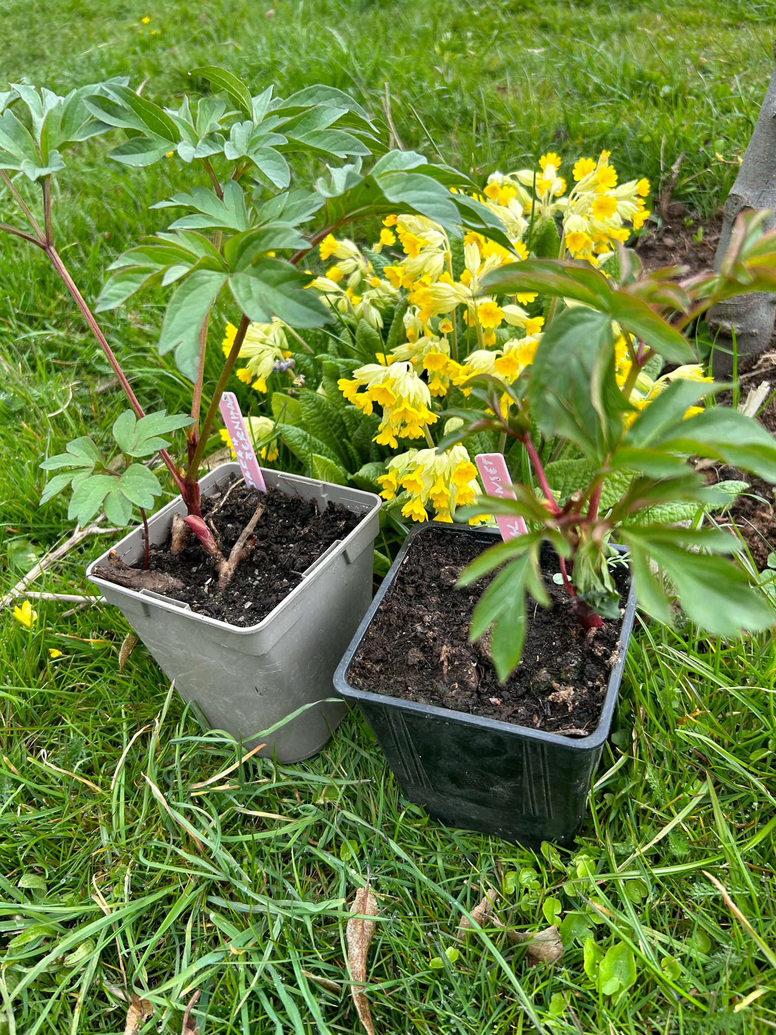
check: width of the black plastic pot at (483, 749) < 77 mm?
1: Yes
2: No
2: No
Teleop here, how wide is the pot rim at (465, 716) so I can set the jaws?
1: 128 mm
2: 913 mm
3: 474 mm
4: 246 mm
1: 128 mm
